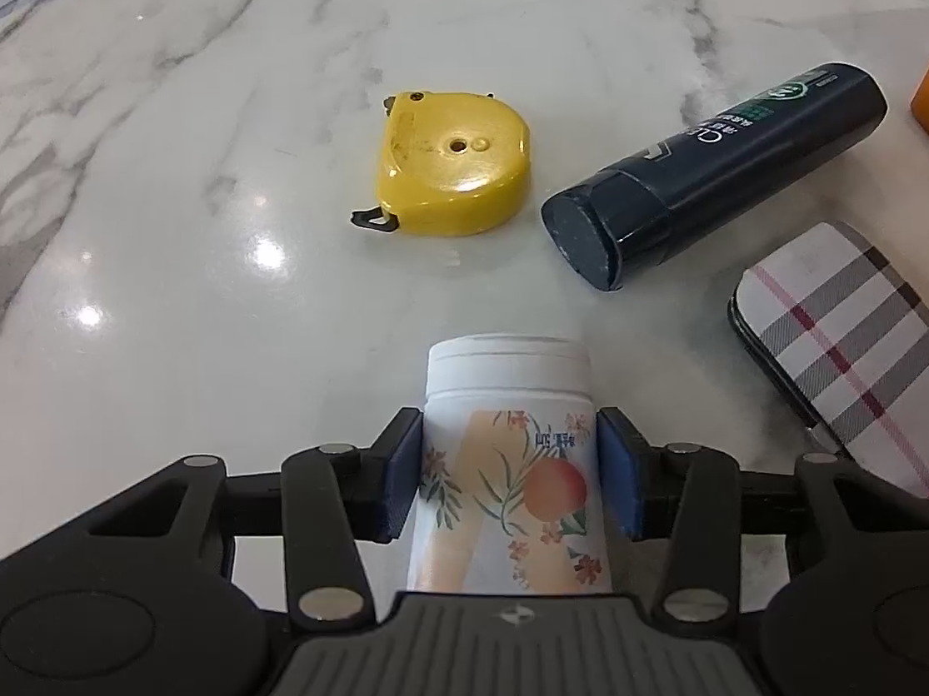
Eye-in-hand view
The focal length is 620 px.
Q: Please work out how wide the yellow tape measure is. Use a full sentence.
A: For the yellow tape measure, the width is 4.8 cm.
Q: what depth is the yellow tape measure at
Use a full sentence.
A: The estimated depth of the yellow tape measure from the camera is 18.8 cm.
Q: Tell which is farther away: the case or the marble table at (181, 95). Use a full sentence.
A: When the case and the marble table are compared by camera distance, the farther is the marble table.
